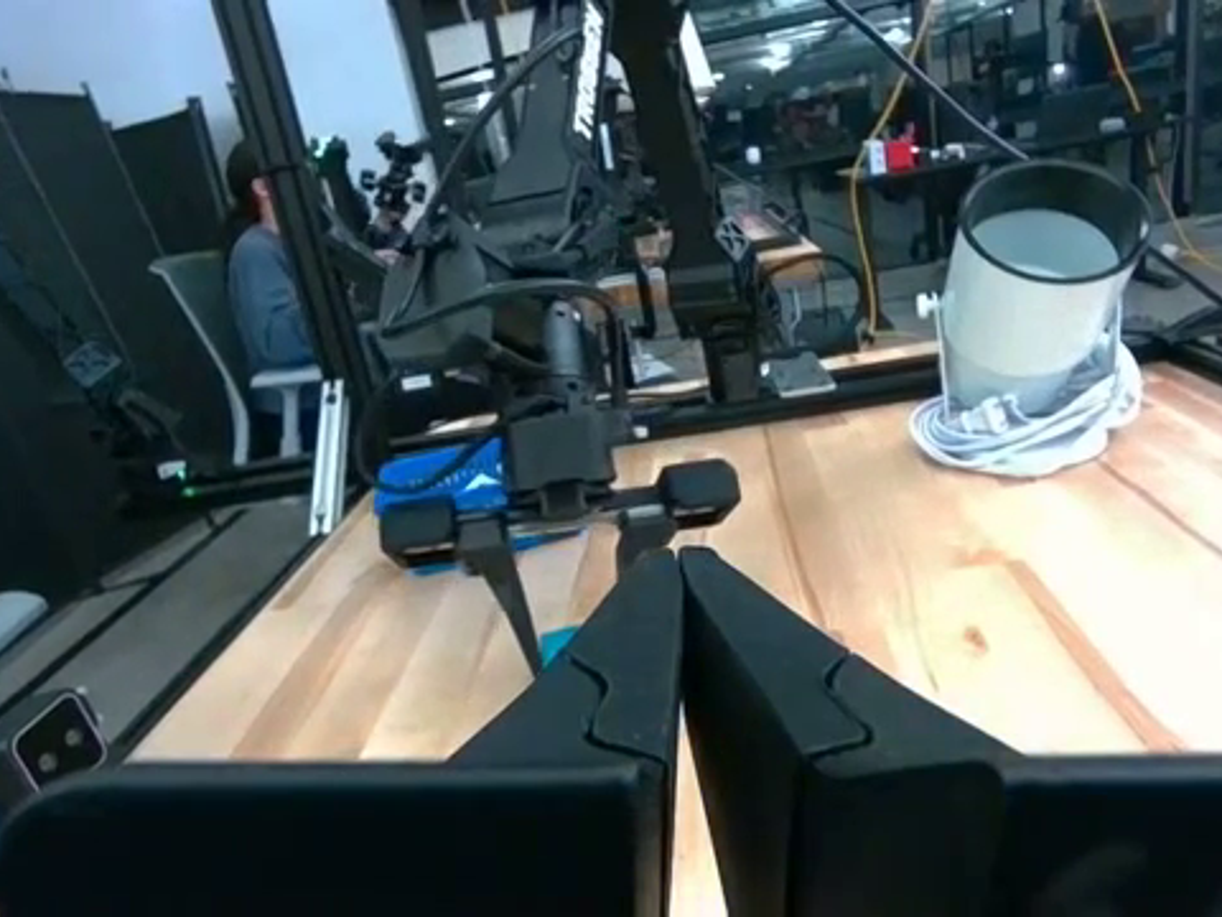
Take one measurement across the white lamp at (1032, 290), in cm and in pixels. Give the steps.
Real size ≈ 20.9 cm
Edge pixels: (1021, 475), (1041, 160)
Size in the image = √((1041 - 1021)² + (475 - 160)²) = 316 px
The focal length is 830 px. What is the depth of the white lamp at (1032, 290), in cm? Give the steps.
Distance = focal length · real size / size in the image = 830 · 20.9 / 316 = 54.9 cm
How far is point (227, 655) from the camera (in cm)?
52.6
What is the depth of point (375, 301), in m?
0.764
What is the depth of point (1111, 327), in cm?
55.1
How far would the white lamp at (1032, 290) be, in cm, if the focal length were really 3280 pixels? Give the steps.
Distance = focal length · real size / size in the image = 3280 · 20.9 / 316 = 216.9 cm
